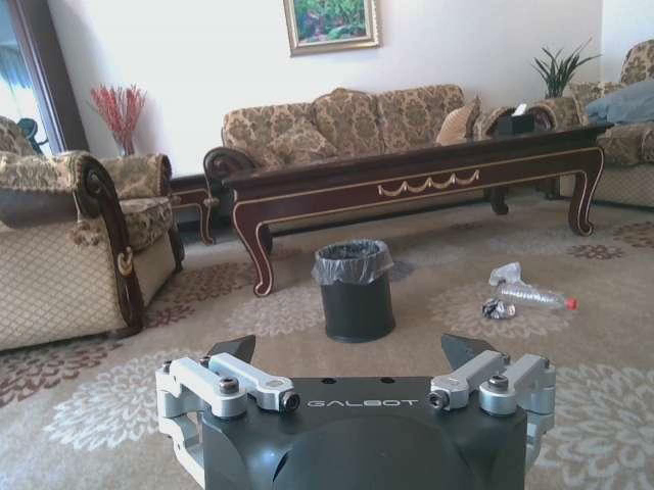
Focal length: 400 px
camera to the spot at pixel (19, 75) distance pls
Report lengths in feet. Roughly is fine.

9 ft

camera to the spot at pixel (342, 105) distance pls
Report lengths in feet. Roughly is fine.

11 ft

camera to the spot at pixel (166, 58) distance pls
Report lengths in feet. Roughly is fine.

11 ft

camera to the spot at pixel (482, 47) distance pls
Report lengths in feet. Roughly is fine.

12 ft

